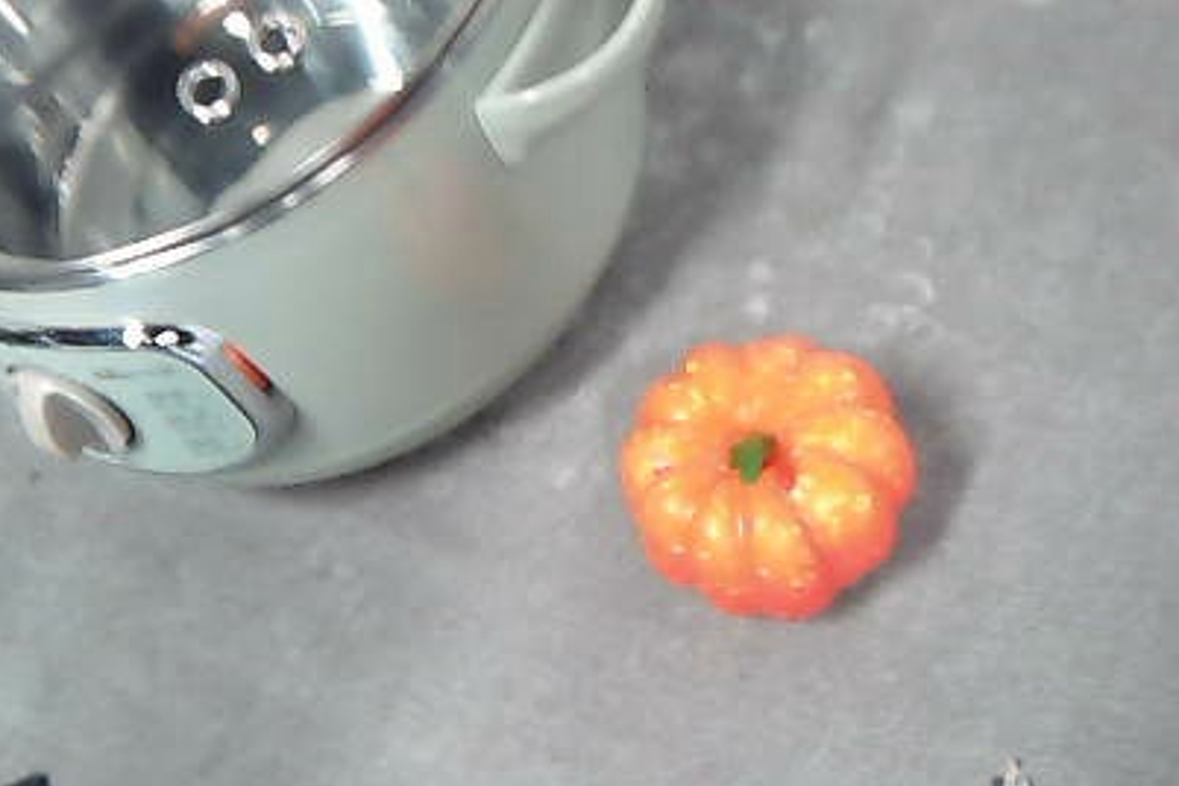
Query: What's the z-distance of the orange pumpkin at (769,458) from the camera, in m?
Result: 0.358 m
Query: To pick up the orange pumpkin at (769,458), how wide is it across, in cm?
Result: 7.7 cm
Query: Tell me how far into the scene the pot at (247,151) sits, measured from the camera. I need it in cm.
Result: 51.2 cm
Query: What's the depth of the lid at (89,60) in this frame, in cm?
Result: 49.6 cm
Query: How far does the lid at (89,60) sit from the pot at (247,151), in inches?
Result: 2.5 in
